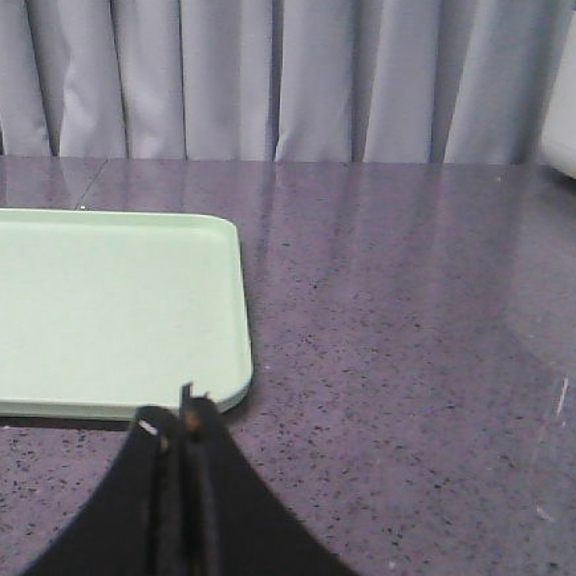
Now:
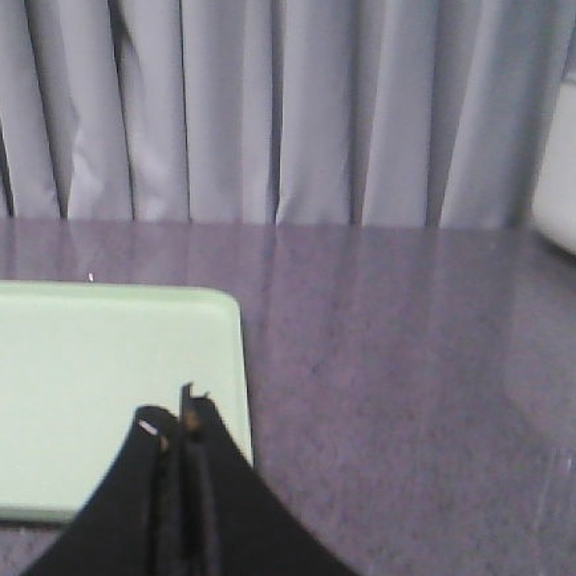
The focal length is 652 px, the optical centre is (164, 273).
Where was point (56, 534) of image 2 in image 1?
[42, 429]
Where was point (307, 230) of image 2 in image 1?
[307, 165]
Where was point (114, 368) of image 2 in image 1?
[106, 283]
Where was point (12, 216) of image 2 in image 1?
[2, 154]
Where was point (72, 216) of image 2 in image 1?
[64, 153]
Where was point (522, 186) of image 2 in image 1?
[530, 120]
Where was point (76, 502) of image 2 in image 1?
[64, 401]
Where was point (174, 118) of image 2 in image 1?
[170, 49]
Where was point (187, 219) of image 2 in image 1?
[183, 156]
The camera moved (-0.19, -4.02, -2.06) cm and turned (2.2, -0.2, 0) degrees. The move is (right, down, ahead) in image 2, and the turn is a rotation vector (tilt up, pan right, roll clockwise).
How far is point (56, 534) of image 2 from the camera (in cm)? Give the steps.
Same point in image 1: (42, 429)
Lens distortion: small
With the camera's turn undone = (42, 429) rotated by (-2.2, 0.2, 0) degrees = (43, 456)
Disparity in y = 456 - 534 = -78 px
Pixels from centre = 456 - 273 = 183 px
Depth = (focal length * move down - pixels from centre * move ahead) / disparity = (652 * (-4.02) - 183 * (-2.06)) / (-78) = (-2621.04 - (-376.98)) / (-78) = -2244.06 / (-78) = 28.8 cm
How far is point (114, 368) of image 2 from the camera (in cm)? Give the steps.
Same point in image 1: (106, 283)
Lens distortion: small
With the camera's turn undone = (106, 283) rotated by (-2.2, 0.2, 0) degrees = (108, 308)
Disparity in y = 308 - 368 = -60 px
Pixels from centre = 308 - 273 = 35 px
Depth = (focal length * move down - pixels from centre * move ahead) / disparity = (652 * (-4.02) - 35 * (-2.06)) / (-60) = (-2621.04 - (-72.1)) / (-60) = -2548.94 / (-60) = 42.5 cm
